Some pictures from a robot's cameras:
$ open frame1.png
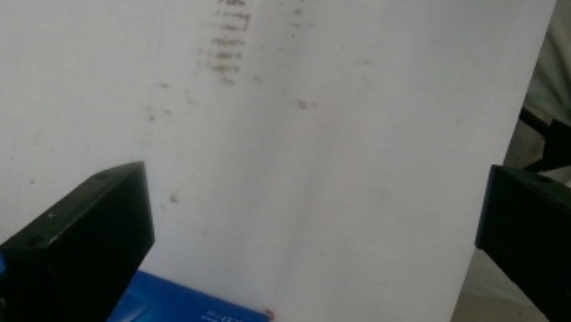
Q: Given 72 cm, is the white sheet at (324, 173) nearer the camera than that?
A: yep
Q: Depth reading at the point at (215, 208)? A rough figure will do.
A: The depth is 32 cm.
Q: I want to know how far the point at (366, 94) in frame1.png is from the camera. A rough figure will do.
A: I'd estimate 29 cm.
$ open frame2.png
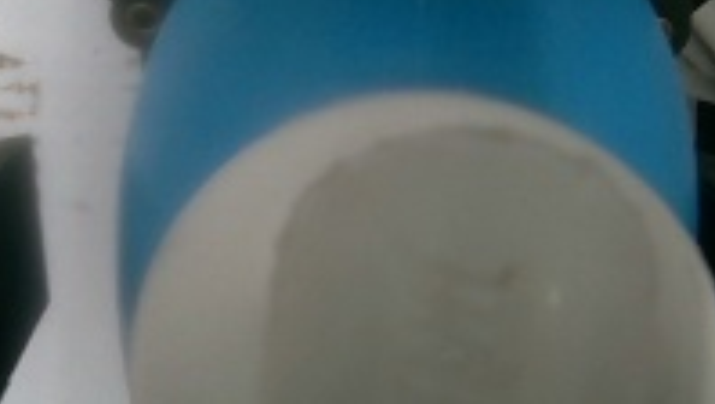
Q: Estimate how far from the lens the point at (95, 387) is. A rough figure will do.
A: The camera is 32 cm from the point at (95, 387).
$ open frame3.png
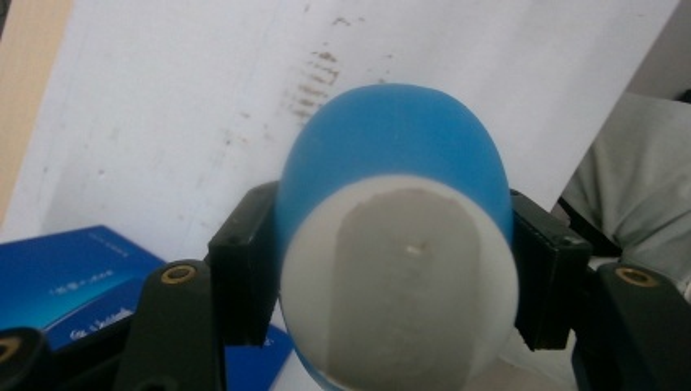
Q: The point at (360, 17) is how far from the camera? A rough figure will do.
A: It's 31 cm away.
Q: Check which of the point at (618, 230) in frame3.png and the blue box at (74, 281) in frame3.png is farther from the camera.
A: I think the point at (618, 230) in frame3.png.
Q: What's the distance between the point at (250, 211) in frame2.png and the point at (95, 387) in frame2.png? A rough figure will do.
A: Roughly 29 cm in a straight line.
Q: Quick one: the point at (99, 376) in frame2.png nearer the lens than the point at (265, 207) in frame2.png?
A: nope
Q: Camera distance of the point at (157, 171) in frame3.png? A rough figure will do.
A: Roughly 36 cm from the viewpoint.
